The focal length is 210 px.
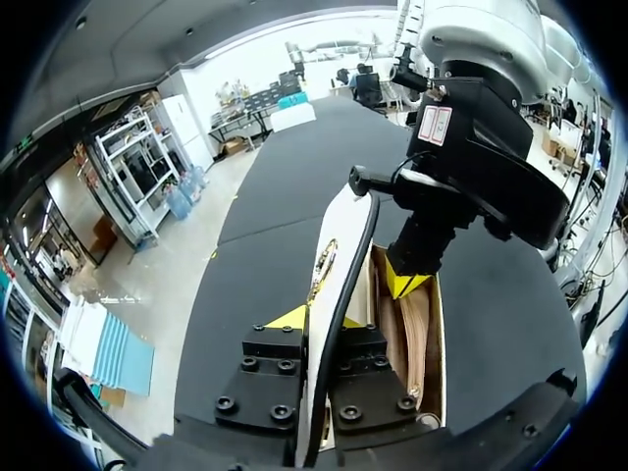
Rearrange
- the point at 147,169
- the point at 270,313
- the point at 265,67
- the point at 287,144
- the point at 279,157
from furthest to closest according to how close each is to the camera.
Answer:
the point at 265,67
the point at 147,169
the point at 287,144
the point at 279,157
the point at 270,313

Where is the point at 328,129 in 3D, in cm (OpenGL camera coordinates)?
(7.8, 56.5, -102.2)

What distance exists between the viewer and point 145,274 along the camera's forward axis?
6.585 ft

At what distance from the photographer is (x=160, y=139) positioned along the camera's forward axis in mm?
2858

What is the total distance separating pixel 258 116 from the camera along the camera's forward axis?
4.459 meters

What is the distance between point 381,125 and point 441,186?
0.944 m

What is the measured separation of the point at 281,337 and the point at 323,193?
0.487 meters

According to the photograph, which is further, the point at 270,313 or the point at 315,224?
the point at 315,224

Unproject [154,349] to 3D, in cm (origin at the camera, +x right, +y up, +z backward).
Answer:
(-134.8, -98.5, -115.8)

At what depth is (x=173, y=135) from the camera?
3.174 meters

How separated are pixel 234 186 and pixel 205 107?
3.253m

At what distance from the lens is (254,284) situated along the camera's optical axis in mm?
383

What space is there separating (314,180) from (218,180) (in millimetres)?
3506

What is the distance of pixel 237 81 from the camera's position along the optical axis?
391.1 cm

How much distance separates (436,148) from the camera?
4.41 inches

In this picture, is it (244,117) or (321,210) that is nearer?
(321,210)

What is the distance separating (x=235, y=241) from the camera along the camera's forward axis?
50.1cm

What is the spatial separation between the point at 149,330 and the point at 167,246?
1.296 meters

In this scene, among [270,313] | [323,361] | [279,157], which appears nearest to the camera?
[323,361]

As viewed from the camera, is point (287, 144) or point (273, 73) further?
point (273, 73)

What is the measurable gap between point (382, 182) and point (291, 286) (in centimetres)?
27.6

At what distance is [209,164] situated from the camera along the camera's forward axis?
438.7 centimetres

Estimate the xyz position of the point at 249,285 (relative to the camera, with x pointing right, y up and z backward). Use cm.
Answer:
(-12.5, -10.0, -38.3)
